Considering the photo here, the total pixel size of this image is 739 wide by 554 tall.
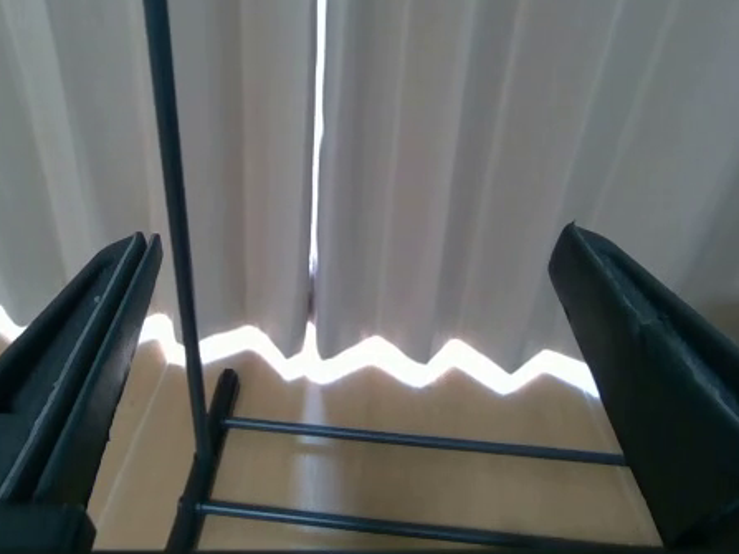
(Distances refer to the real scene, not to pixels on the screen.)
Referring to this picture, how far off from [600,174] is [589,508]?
20.57 inches

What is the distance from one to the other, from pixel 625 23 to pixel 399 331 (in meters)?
0.609

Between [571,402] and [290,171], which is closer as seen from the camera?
[290,171]

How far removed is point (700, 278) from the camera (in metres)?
0.954

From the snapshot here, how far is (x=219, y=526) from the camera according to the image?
76.8 centimetres

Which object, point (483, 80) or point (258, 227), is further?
point (258, 227)

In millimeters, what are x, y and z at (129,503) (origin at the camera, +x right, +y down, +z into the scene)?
(-362, 341, 776)

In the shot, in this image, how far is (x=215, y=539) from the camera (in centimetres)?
75.5

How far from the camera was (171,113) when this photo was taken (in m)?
0.520

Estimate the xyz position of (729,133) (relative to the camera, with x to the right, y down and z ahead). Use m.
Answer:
(0.506, -0.204, 0.809)

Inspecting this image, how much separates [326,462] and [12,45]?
825 millimetres

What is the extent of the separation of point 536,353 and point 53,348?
103.5 centimetres

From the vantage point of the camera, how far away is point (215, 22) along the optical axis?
75.1 centimetres

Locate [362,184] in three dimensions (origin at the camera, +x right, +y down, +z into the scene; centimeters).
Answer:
(-1.5, -15.3, 88.2)

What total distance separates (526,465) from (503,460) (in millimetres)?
38

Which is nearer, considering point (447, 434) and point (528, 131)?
point (528, 131)

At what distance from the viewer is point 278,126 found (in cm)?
82.3

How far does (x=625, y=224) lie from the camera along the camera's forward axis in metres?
0.918

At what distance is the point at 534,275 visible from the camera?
95.3 centimetres

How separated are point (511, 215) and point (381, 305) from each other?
0.951 ft

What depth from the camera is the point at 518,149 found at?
0.850 metres
